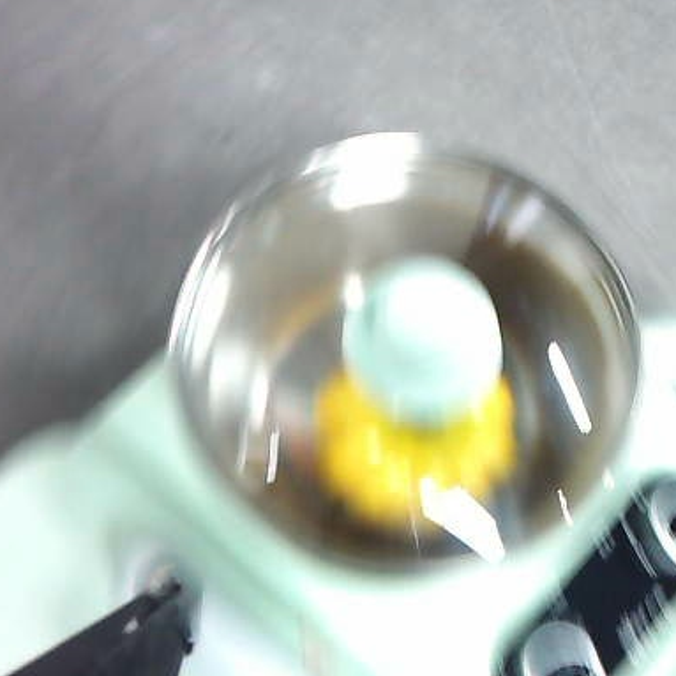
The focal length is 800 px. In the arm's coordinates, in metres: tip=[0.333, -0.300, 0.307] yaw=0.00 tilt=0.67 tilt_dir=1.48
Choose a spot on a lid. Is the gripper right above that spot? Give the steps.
Lid: pixel (403, 341)
Spot straight below the gripper: (411, 643)
Gap right in the picture: about -0.007 m
Gap up in the picture: about 0.078 m
Picture right, in the arm's axes = (cos(yaw), sin(yaw)) = (cos(0.00), sin(0.00)) = (1.000, 0.000)
Picture up, in the arm's axes = (-sin(yaw), cos(yaw)) = (0.000, 1.000)
Move = gap right * picture right + gap up * picture up = -0.007 * (1.000, 0.000) + 0.078 * (0.000, 1.000) = (-0.007, 0.078) m
Target = tip + move = (0.333, -0.300) + (-0.007, 0.078) = (0.326, -0.222) m
Distance to move = sqrt((-0.007)^2 + 0.078^2) = 0.078 m
Lined up (within 0.02 m)? 0.078 >= 0.02, so no
